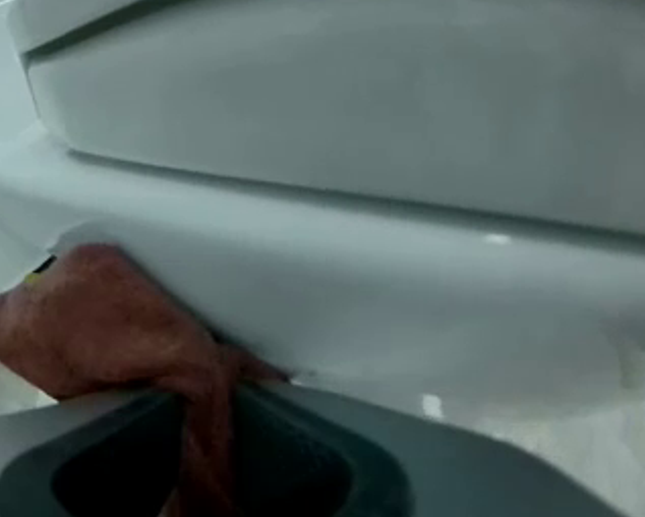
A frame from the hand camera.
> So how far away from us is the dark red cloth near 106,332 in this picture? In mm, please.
Roughly 81 mm
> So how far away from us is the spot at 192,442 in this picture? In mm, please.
Roughly 92 mm
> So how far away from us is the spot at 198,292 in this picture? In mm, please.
Roughly 94 mm
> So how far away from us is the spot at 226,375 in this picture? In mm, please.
Roughly 97 mm
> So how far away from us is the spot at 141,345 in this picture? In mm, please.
Roughly 85 mm
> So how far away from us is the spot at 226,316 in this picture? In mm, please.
Roughly 97 mm
